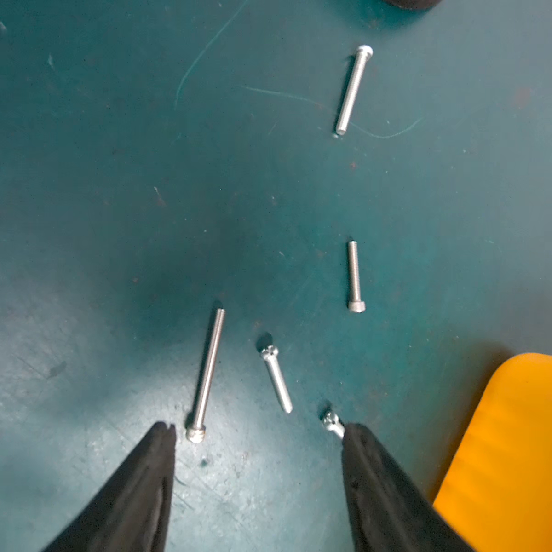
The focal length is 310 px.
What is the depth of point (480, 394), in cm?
20.3
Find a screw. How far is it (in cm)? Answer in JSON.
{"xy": [364, 52], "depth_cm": 15.8}
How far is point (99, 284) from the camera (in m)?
0.123
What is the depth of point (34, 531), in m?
0.118
